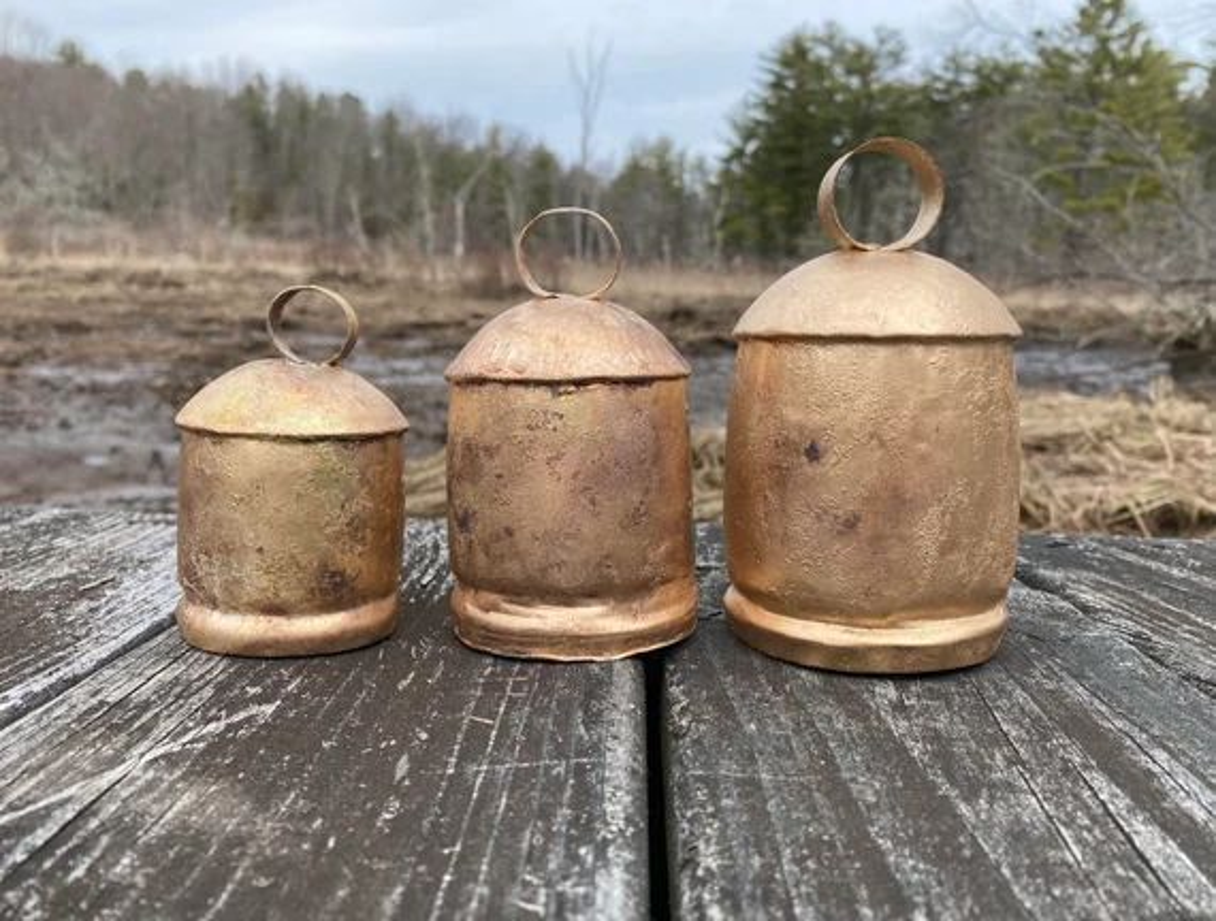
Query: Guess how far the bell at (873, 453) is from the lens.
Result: It's 41.9 centimetres away.
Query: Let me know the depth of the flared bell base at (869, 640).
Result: About 42.1 centimetres.
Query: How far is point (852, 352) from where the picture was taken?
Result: 41.9 centimetres.
